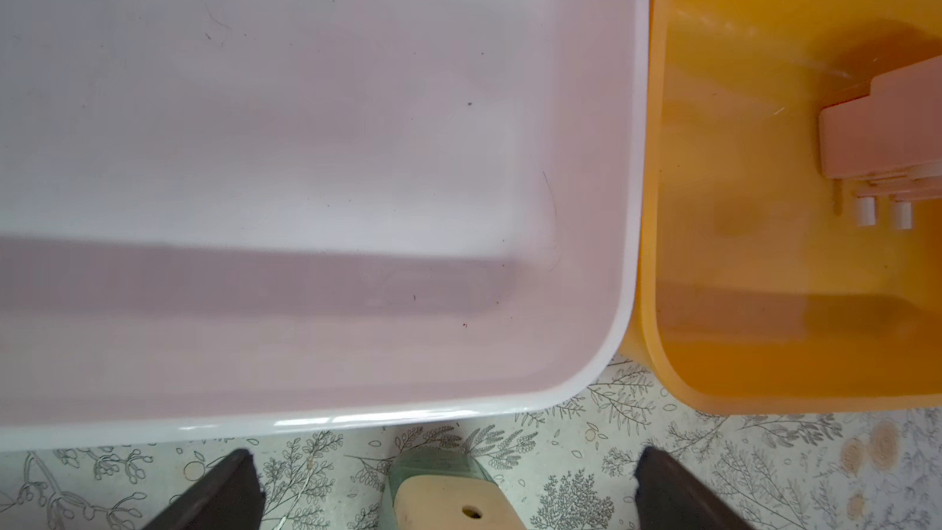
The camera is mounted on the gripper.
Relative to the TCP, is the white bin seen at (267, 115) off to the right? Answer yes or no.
no
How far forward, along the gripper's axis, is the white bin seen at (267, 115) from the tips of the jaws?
0.142 m
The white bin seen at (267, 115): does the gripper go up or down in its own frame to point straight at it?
up
